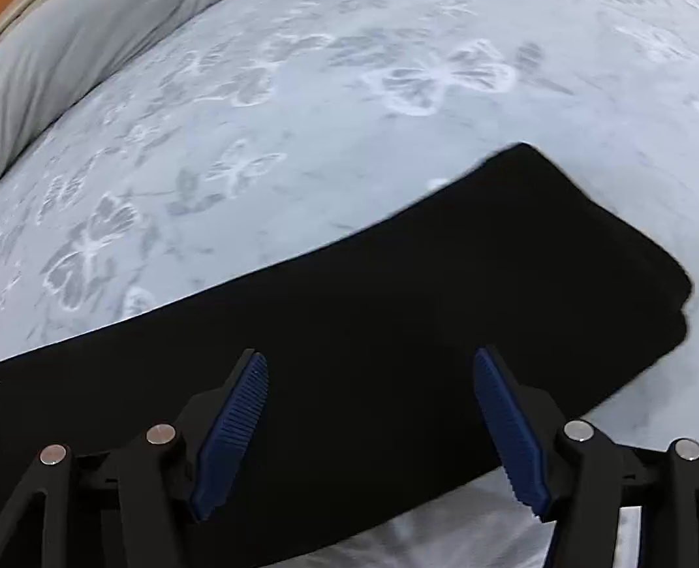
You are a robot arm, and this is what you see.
(1) Which is farther from the spot the photo was taken from, the spot at (x=333, y=277) or the spot at (x=324, y=378)?
Solution: spot at (x=333, y=277)
(2) Kindly provide the distance between the spot at (x=526, y=519) and the spot at (x=333, y=277). Report lengths in m. Leave out the unit.
Solution: 0.133
(3) is the spot at (x=530, y=307) closer than 0.06 metres to the camera
Reply YES or NO.
Solution: NO
(4) Identify the one closer to the camera: the spot at (x=125, y=91) or the spot at (x=526, y=519).
Solution: spot at (x=526, y=519)
